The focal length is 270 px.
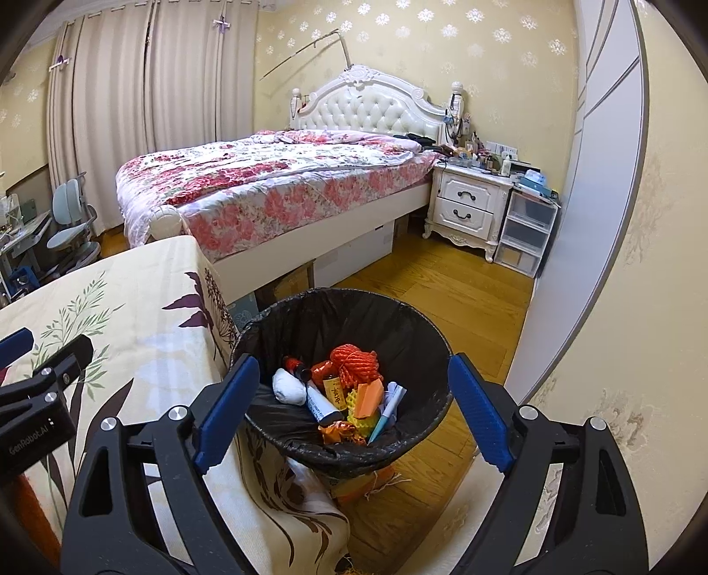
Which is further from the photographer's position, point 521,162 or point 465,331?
point 521,162

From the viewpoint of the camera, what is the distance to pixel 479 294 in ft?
4.533

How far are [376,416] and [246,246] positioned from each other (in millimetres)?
710

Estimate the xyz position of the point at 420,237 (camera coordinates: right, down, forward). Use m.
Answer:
(0.482, -0.355, 1.938)

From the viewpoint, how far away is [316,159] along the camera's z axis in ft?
3.448

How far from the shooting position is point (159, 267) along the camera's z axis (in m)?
0.336

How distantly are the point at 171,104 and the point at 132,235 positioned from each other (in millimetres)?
2501

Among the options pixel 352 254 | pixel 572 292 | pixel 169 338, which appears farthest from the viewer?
pixel 352 254

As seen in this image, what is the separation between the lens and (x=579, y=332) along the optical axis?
0.325m

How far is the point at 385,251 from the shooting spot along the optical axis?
1.654 metres

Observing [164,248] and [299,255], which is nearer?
[164,248]

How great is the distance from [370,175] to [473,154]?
1.004 m

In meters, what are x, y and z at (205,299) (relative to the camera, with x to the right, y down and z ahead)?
(-0.215, 0.020, 0.354)

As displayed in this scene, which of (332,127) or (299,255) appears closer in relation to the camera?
(299,255)

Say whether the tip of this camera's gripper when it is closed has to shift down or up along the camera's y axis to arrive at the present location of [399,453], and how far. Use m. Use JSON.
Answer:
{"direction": "down", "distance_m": 0.118}

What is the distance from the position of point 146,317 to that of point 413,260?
154.5cm

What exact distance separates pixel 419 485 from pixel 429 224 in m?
1.631

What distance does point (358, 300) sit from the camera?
1.379 ft

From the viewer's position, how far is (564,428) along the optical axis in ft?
0.201

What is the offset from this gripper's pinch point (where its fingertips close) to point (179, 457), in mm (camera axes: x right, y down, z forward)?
(-46, 7, -81)

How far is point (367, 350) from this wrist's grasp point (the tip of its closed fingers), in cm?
28.9

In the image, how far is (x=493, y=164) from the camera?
160.9cm

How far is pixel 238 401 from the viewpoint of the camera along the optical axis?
0.286ft

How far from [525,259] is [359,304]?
159.0 centimetres

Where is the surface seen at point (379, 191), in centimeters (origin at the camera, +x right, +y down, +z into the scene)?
(12.6, -47.0, 130.4)

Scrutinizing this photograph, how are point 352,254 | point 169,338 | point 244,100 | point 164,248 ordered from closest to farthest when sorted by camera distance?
point 169,338 → point 164,248 → point 352,254 → point 244,100

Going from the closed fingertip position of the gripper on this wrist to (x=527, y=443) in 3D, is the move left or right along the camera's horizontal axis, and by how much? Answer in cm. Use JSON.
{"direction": "right", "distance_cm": 4.6}
